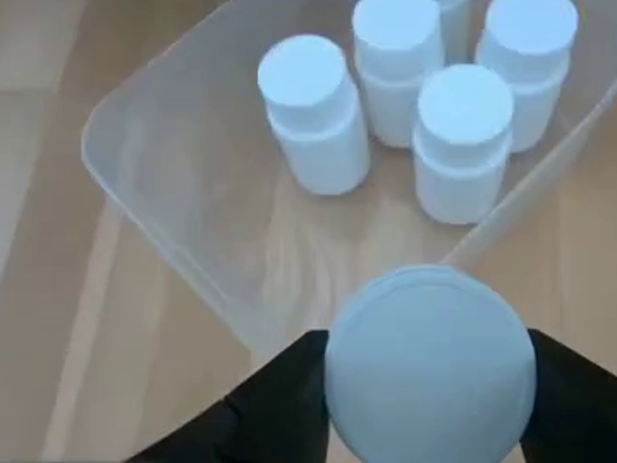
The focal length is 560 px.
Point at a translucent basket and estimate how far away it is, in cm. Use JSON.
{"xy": [274, 248], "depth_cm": 27.4}
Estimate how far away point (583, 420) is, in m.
0.075
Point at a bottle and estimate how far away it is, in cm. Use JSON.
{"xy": [305, 81], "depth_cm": 21.9}
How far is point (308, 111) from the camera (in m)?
0.217
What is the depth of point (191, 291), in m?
0.272
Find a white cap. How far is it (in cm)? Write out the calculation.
Location: (396, 14)
Endpoints: (354, 31), (440, 31)
Size in the image = 440 - 354 = 86 px
True size ≈ 3.5 cm
Distance = focal length * true size / size in the image = 560 * 3.5 / 86 = 22.8 cm
